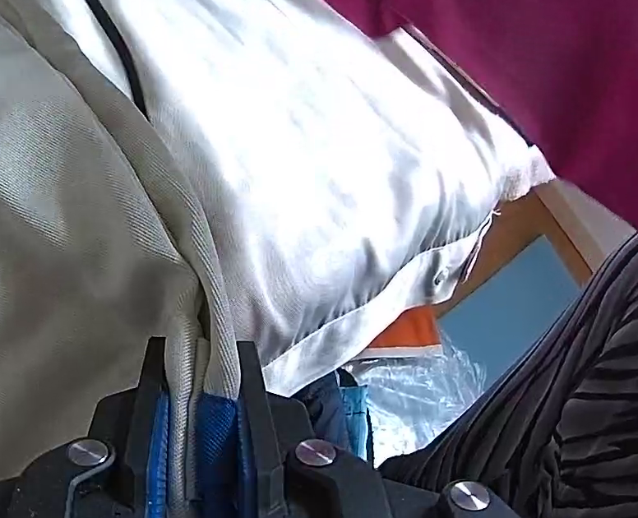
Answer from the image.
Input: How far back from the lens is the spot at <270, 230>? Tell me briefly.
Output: 21.8 cm or so.
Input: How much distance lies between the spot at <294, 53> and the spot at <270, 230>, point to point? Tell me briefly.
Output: Around 13.5 cm, point to point.
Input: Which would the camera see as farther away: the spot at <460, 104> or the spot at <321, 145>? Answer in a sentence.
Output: I think the spot at <460, 104>.
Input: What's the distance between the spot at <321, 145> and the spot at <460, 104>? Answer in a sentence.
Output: It's about 15.7 cm.
